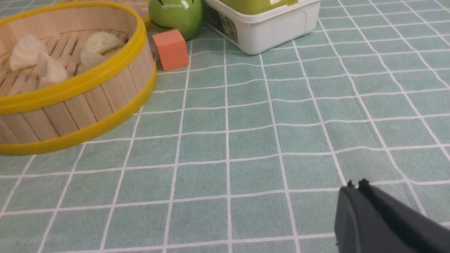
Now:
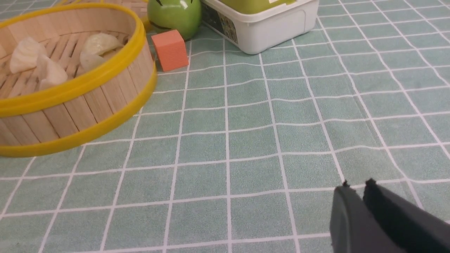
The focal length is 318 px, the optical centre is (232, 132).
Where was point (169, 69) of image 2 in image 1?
[169, 68]
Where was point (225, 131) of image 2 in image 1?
[226, 131]
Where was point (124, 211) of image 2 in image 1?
[124, 210]
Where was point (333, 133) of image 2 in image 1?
[333, 133]
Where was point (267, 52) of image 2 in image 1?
[267, 53]
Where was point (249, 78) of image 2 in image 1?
[249, 78]
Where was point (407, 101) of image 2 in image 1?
[408, 103]
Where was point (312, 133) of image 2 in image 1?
[313, 134]
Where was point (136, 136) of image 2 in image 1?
[136, 135]
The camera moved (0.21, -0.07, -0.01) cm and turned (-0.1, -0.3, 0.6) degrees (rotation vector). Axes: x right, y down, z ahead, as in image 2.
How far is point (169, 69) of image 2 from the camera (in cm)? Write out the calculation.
Same point in image 1: (169, 68)
Lens distortion: small
Corrected for the turn = (169, 68) rotated by (0.1, 0.3, -0.6) degrees = (170, 68)
Disparity in x = 170 - 169 = 1 px, too small to triangulate
Depth by eye ≈ 41.3 cm
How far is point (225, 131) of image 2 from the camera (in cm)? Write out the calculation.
Same point in image 1: (226, 131)
Lens distortion: small
Corrected for the turn = (226, 131) rotated by (0.1, 0.3, -0.6) degrees = (228, 130)
Disparity in x = 228 - 225 = 3 px, too small to triangulate
Depth by eye ≈ 32.2 cm
